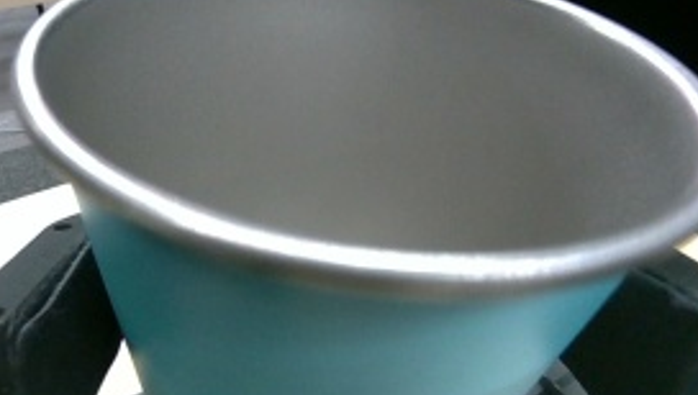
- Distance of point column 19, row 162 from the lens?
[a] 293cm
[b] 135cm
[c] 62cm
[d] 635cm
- b
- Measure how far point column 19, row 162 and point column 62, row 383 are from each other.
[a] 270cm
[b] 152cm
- b
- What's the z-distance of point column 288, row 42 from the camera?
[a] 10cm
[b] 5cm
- a
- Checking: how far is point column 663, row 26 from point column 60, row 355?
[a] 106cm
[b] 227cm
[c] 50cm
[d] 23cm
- a
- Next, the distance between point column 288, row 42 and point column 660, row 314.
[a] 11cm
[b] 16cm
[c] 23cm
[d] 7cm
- d
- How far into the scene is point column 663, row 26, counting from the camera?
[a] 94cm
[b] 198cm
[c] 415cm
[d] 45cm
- a
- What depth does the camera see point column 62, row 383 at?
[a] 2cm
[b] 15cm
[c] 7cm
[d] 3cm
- c
